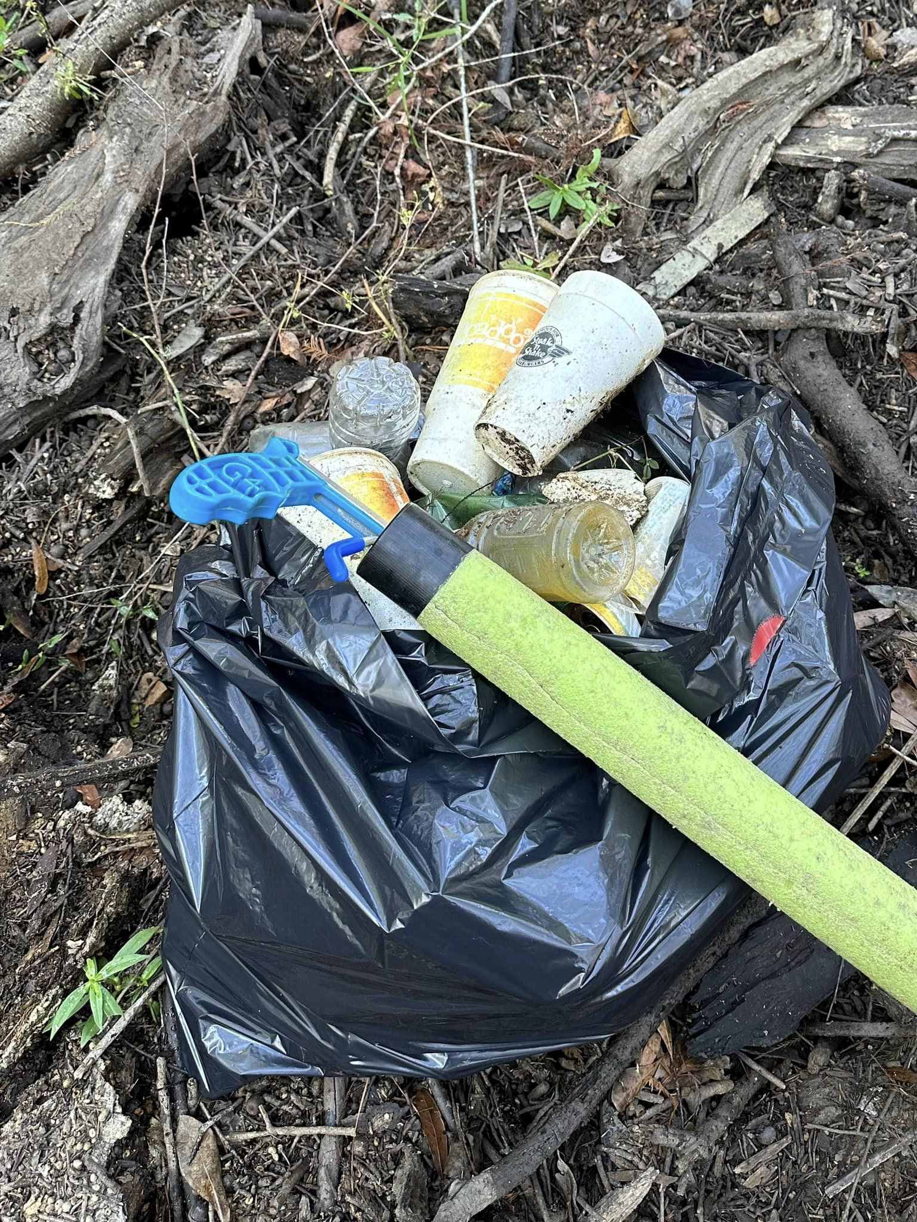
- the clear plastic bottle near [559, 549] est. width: 0.06 m.
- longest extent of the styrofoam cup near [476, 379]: 0.17 m.
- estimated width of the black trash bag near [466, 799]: 0.48 m.
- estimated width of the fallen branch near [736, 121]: 0.09 m.
